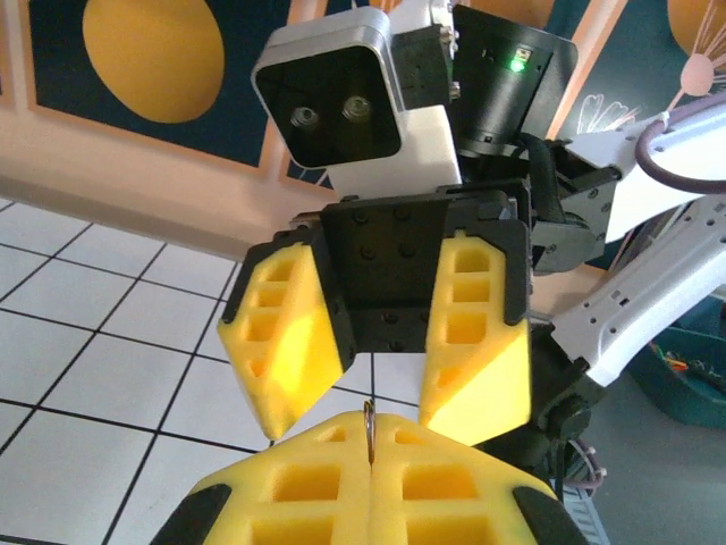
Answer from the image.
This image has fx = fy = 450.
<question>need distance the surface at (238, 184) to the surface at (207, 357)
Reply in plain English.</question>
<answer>It's about 29.5 cm.</answer>
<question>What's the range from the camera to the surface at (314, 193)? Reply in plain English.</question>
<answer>That's 67.9 cm.</answer>
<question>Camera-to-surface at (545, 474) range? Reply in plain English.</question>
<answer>Looks like 44.4 cm.</answer>
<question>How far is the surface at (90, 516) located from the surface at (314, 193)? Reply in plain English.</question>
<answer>The distance is about 48.2 cm.</answer>
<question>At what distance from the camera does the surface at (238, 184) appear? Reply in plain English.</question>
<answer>The camera is 67.1 cm from the surface at (238, 184).</answer>
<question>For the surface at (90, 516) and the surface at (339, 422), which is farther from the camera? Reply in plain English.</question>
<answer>I'd go with the surface at (90, 516).</answer>
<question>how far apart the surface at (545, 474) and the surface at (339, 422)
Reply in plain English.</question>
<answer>Around 43.9 cm.</answer>
